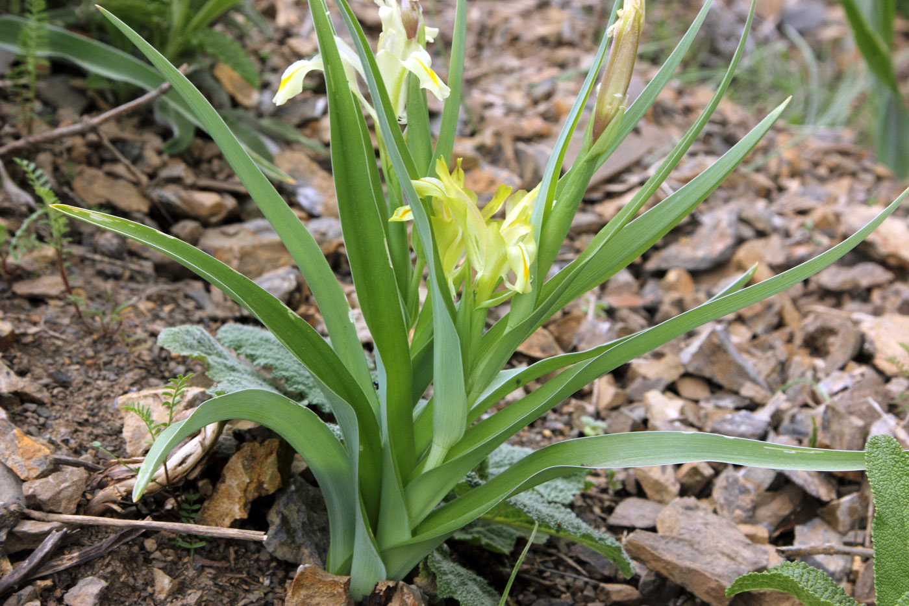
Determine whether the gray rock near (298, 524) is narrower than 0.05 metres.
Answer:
Yes
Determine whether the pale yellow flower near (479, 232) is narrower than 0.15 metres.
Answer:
Yes
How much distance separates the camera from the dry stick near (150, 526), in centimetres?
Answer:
About 44.6 centimetres.
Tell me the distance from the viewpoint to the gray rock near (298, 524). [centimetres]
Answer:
Roughly 48.3 centimetres from the viewpoint.
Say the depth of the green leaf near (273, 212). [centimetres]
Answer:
It's roughly 42.7 centimetres from the lens.
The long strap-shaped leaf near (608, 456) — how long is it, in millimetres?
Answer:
It's 211 millimetres long.
